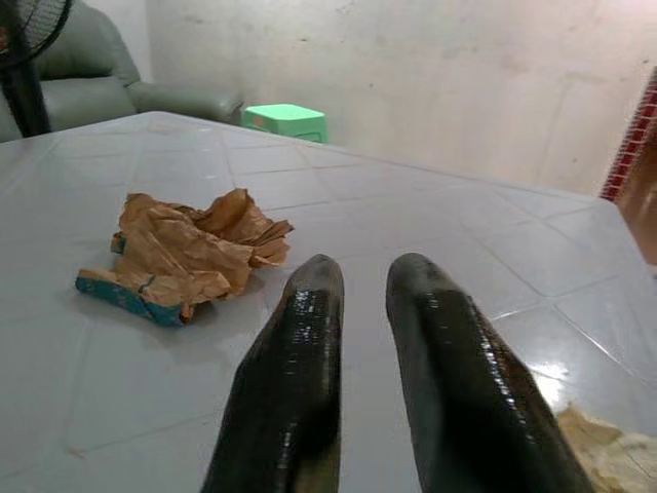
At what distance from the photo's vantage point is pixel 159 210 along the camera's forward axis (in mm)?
321

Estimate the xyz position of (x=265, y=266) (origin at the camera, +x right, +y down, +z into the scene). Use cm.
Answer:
(-4.9, 1.6, 32.7)

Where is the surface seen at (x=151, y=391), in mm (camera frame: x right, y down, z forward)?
(-91, 75, 215)

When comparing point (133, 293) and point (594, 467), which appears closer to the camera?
point (594, 467)

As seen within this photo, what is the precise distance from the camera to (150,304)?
0.853 ft

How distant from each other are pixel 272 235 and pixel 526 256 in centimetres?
24.1

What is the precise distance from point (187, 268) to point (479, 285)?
0.228 metres

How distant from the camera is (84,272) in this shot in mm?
280

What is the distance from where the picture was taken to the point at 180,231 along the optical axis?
309 millimetres

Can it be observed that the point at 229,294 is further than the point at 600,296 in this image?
No

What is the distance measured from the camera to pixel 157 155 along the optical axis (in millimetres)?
554

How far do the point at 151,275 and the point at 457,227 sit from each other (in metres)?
0.300

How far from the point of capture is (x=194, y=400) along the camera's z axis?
0.213 meters

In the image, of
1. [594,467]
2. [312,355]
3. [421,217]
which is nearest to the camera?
[312,355]

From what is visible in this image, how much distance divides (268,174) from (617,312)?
1.269 feet

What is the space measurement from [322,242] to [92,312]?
18.6cm

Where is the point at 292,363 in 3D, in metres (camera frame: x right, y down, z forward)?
(-0.005, 0.017, 0.062)

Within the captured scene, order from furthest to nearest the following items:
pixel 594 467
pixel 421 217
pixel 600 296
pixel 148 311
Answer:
pixel 421 217 → pixel 600 296 → pixel 148 311 → pixel 594 467

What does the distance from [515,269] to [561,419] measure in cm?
17.2

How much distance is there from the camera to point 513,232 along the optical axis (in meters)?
0.439

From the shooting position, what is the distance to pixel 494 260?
37.9 cm

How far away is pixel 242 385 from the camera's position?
63 mm

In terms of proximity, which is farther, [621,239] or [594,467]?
[621,239]
